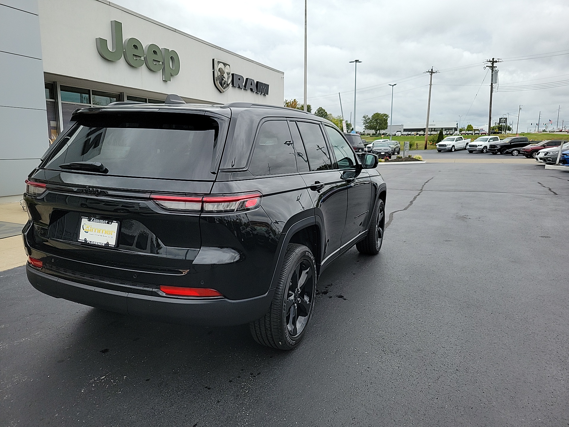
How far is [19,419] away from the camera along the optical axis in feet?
7.70

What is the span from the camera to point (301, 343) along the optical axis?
329cm

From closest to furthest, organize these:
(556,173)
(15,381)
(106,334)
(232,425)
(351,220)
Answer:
(232,425) → (15,381) → (106,334) → (351,220) → (556,173)

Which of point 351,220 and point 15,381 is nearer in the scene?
point 15,381

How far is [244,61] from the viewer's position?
70.8ft

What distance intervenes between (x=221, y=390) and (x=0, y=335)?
2052 mm

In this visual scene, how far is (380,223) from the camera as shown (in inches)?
234

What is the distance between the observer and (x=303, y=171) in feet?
11.1

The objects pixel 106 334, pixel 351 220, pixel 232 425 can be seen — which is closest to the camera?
pixel 232 425

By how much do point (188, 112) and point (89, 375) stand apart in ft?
6.19

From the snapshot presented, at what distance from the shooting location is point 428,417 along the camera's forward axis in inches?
94.0

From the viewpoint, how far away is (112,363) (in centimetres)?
294

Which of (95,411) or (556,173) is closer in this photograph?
(95,411)

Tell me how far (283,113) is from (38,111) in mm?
9206

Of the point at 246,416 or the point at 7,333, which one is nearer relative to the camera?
the point at 246,416

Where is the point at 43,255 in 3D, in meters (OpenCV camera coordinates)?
(-1.67, 0.29, 2.87)

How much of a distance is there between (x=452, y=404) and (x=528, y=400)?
0.48 meters

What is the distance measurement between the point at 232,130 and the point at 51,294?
1708 mm

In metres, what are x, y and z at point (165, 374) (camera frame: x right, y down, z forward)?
(-0.81, 1.10, 2.81)

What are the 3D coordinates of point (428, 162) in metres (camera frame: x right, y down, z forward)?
(11.39, -4.01, 32.62)

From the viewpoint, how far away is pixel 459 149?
54438mm

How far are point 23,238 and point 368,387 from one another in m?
2.64

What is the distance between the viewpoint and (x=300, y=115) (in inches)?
148
